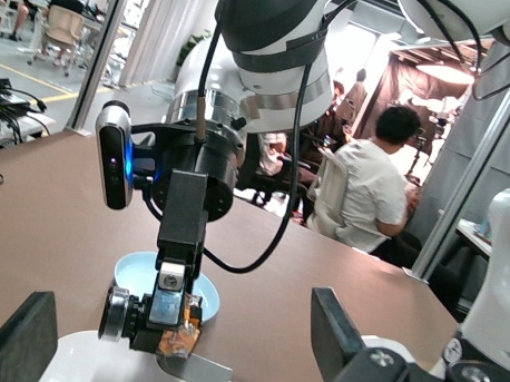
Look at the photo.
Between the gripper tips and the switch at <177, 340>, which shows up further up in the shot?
the gripper tips
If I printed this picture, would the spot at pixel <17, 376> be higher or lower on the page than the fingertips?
lower
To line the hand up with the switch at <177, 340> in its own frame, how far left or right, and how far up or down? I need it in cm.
1.9 left, then 11.7 down
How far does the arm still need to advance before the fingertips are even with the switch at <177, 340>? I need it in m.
0.170
